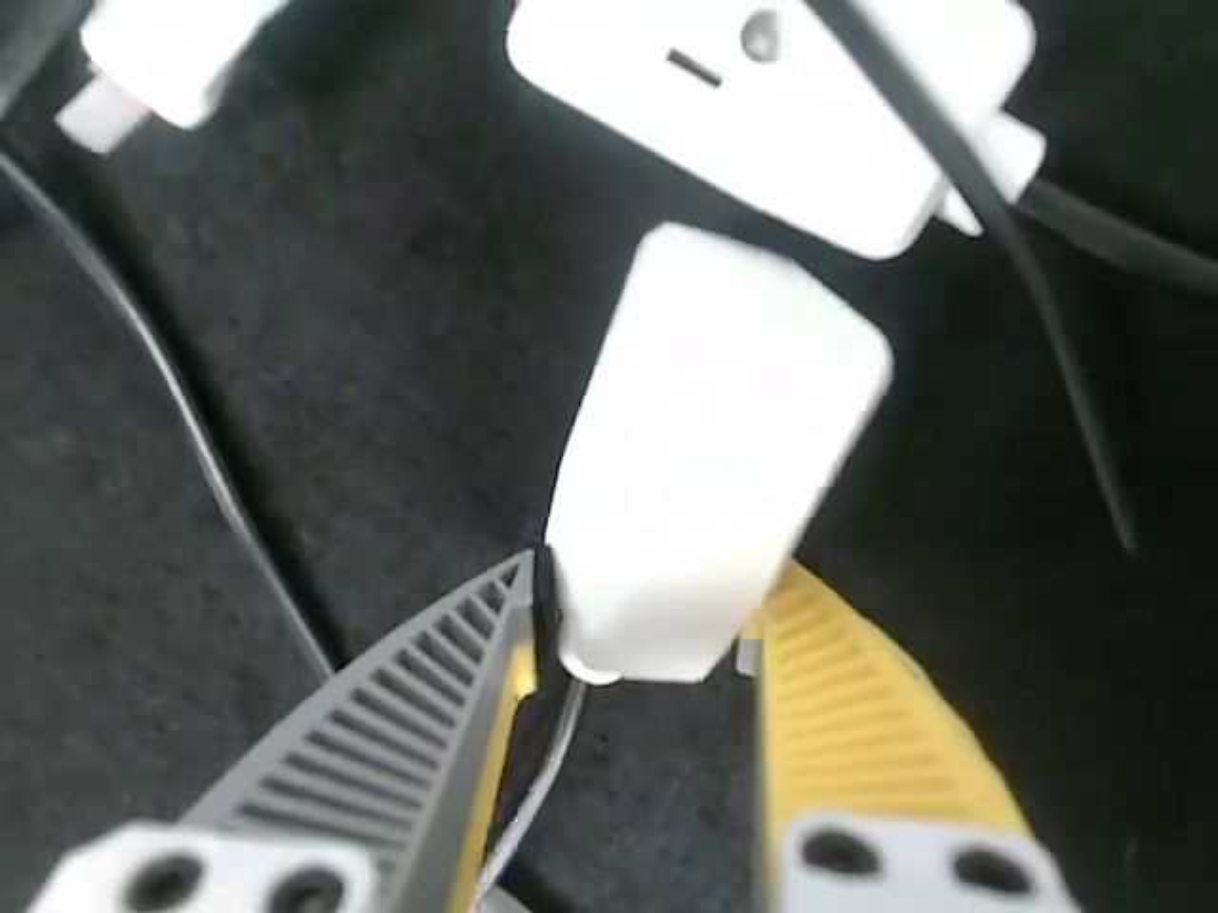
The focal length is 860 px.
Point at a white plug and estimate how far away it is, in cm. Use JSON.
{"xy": [714, 447], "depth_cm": 9.6}
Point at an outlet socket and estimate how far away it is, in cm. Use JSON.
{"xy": [762, 94], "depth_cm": 9.7}
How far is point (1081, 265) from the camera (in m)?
0.112
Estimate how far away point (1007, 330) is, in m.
0.116
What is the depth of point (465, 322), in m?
0.124
